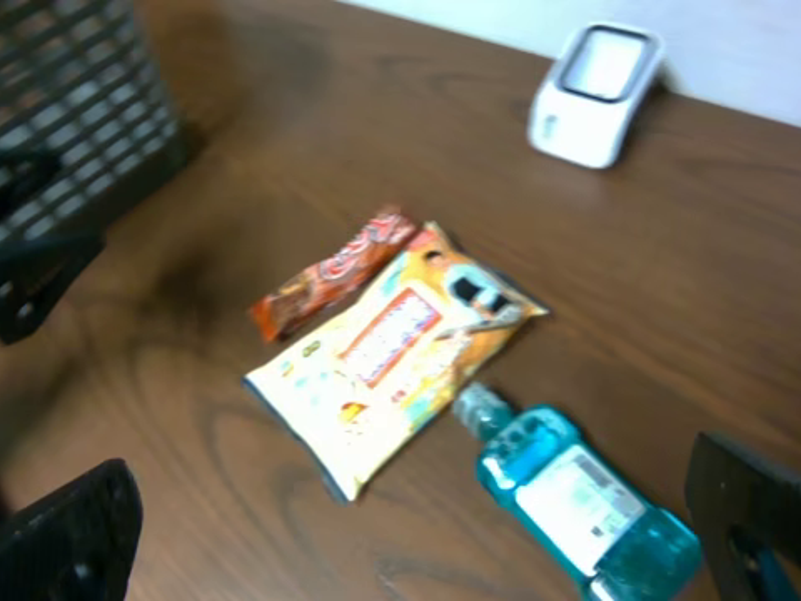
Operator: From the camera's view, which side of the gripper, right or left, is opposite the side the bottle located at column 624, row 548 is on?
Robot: left
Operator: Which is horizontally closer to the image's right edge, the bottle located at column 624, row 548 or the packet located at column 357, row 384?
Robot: the bottle
